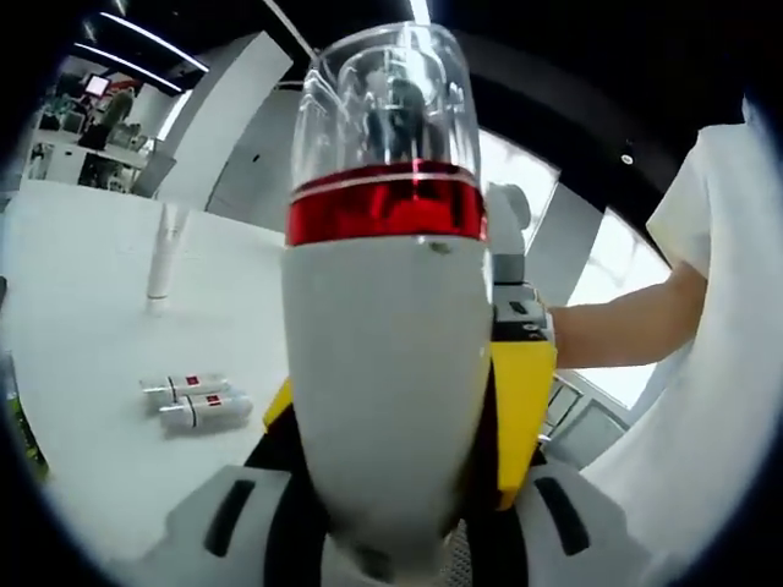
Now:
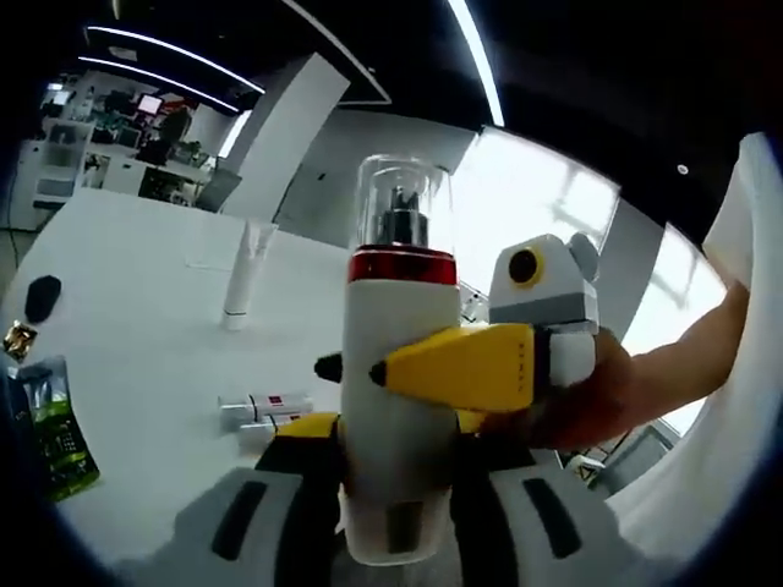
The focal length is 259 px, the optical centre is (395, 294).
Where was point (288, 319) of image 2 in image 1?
[209, 301]
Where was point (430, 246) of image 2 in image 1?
moved
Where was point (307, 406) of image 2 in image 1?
[223, 386]
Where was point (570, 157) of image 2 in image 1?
[507, 140]
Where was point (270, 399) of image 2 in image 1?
[188, 380]
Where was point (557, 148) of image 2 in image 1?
[494, 131]
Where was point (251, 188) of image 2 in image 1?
[185, 172]
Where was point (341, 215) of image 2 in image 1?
[274, 197]
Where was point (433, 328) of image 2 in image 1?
moved
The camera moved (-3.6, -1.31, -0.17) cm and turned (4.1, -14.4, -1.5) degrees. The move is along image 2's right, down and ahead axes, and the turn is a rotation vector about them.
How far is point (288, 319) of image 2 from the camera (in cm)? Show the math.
In image 1: (209, 301)
Lens distortion: too large to triangulate
Depth by eye ≈ 51.1 cm
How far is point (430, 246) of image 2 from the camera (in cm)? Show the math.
In image 1: it moved, so can't triangulate
Depth by eye ≈ 8.5 cm
